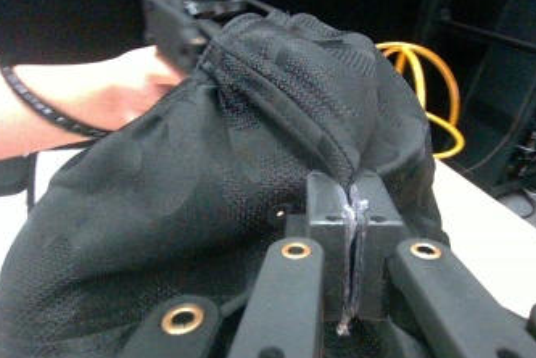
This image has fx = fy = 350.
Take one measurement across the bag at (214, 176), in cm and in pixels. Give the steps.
Actual size ≈ 16.7 cm
Endpoints: (8, 256), (415, 100)
Size in the image = sqrt((415 - 8)^2 + (256 - 100)^2) = 436 px
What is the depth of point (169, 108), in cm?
13.7
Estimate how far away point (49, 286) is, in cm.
9.5
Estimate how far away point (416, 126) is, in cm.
15.7
